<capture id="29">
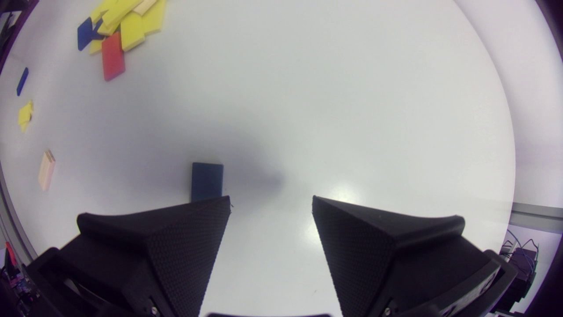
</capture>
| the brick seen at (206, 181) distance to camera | 5.2 in. |
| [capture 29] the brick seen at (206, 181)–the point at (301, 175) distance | 2.6 in. |
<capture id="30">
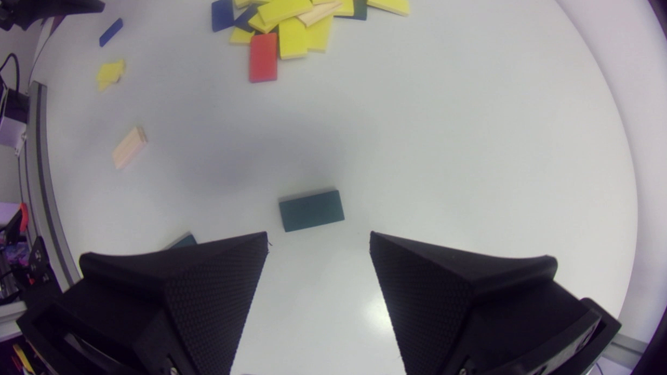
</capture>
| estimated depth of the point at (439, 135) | 7.1 in. |
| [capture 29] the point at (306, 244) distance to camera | 5.7 in. |
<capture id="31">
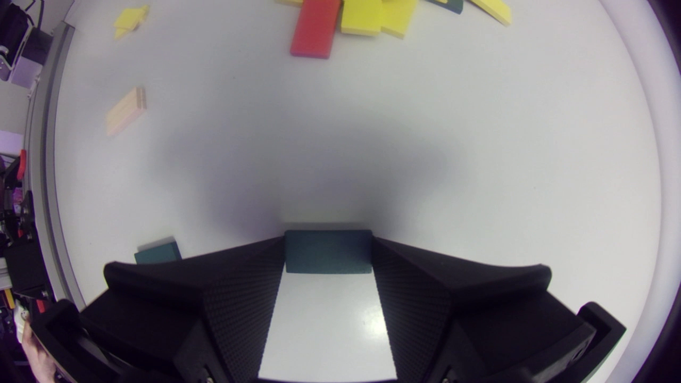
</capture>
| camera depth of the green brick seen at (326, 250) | 5.6 in. |
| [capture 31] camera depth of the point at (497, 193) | 4.5 in. |
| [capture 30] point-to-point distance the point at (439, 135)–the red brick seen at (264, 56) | 6.0 in. |
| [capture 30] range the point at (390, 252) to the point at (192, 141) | 6.6 in. |
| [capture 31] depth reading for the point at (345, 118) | 4.7 in. |
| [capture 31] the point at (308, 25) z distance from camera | 4.5 in. |
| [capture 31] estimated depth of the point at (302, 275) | 4.7 in. |
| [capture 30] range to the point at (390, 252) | 3.9 in. |
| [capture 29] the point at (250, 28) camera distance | 5.6 in. |
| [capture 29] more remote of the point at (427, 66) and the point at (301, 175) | The point at (427, 66). |
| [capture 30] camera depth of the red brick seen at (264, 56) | 6.7 in. |
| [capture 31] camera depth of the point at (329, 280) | 4.6 in. |
